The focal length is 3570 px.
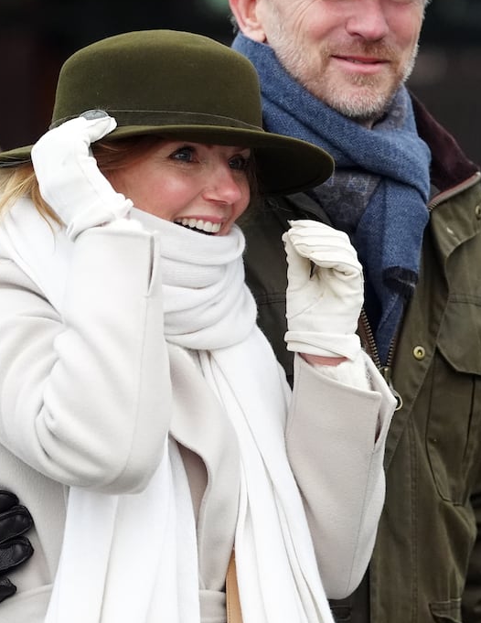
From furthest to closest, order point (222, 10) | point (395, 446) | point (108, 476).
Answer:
point (222, 10)
point (395, 446)
point (108, 476)

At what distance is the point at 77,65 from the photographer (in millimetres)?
5484

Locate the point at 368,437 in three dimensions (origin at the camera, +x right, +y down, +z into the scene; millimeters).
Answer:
(196, 192, 5444)

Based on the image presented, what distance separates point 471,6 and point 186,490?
23.8 m

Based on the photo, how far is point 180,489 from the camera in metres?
5.28

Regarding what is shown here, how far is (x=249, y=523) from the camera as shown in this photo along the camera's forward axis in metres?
5.29

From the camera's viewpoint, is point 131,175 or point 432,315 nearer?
point 131,175

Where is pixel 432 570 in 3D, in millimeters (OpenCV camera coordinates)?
(342, 459, 6342)

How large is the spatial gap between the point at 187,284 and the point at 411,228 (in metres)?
0.96

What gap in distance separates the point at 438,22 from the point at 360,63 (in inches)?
876

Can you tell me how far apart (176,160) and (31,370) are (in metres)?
0.55

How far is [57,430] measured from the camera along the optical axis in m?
4.88

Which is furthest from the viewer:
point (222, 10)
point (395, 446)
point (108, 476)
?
point (222, 10)

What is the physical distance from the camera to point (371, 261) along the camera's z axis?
20.5ft

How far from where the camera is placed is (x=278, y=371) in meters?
5.70

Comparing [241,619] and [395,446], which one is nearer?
[241,619]

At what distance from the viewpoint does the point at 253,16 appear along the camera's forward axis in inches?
261

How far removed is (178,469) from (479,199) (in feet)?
5.36

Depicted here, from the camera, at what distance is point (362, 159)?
627 centimetres

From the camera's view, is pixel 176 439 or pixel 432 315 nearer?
pixel 176 439

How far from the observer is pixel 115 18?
28.7 metres

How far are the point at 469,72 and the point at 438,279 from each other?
2243 centimetres

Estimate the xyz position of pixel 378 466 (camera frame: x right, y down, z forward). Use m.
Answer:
(0.21, 0.24, 5.53)
